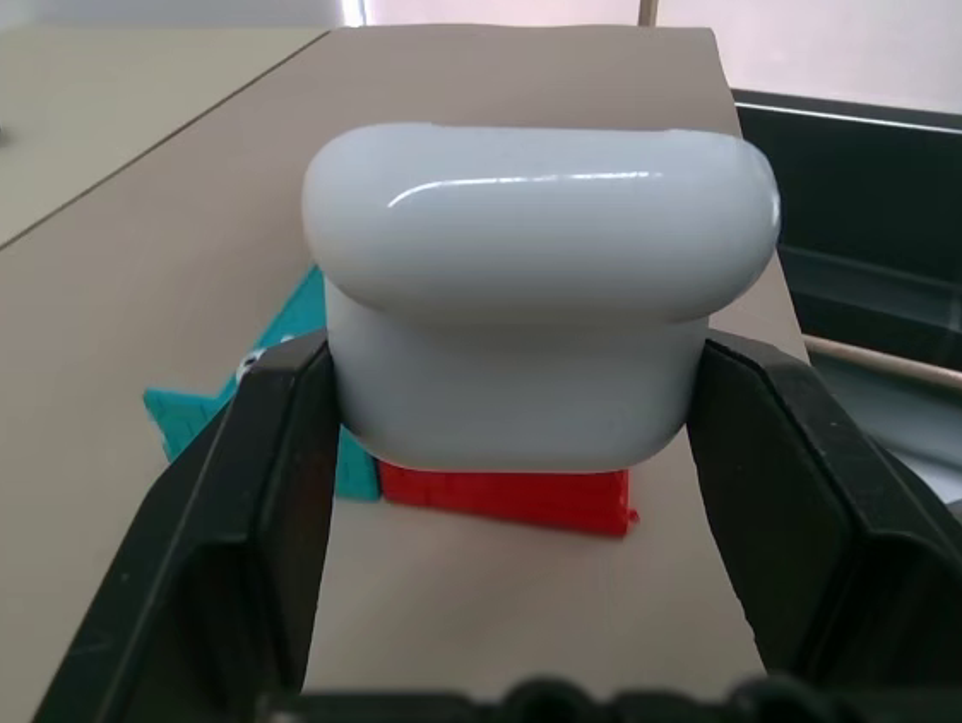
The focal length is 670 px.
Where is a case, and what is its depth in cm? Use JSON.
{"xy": [536, 319], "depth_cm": 7.5}
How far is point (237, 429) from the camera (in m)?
0.070
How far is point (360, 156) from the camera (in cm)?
7.0
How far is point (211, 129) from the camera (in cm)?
46.3
